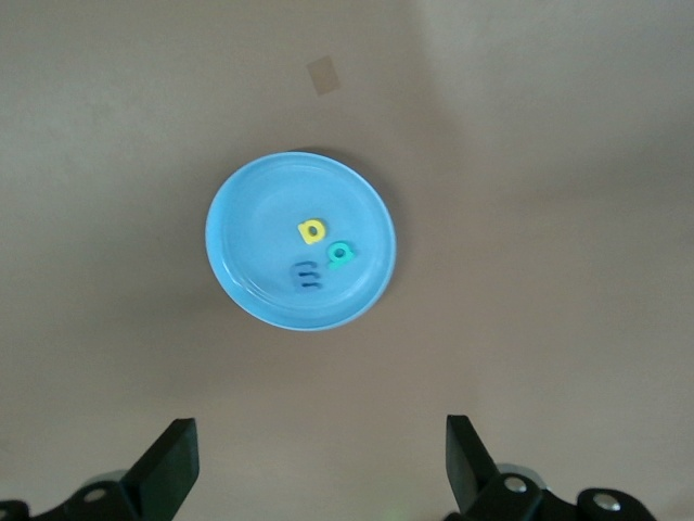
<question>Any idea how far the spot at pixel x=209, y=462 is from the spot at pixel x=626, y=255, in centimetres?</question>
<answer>60.2 centimetres</answer>
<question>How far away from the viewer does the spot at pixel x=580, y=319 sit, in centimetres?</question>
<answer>48.3 centimetres</answer>
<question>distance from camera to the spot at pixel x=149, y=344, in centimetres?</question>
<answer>52.7 centimetres</answer>
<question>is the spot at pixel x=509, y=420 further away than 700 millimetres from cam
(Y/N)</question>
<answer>N</answer>
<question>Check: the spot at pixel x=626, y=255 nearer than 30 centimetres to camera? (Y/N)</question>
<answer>N</answer>
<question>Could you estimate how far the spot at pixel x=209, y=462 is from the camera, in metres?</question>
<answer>0.604 metres</answer>
